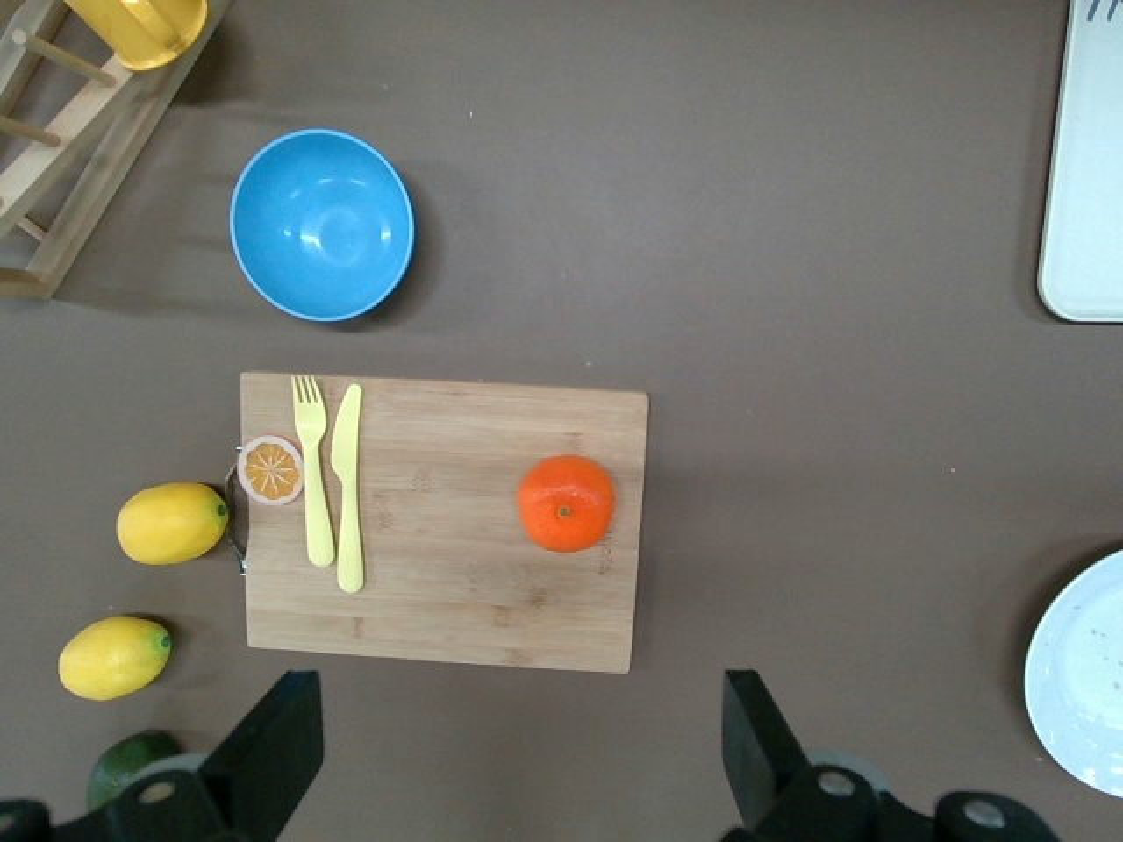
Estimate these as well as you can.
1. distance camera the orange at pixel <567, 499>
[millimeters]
492 millimeters
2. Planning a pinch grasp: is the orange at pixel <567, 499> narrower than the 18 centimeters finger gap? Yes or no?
Yes
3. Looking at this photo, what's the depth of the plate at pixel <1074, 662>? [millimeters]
559 millimeters
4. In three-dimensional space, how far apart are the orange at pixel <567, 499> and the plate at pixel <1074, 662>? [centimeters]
44.9 centimeters
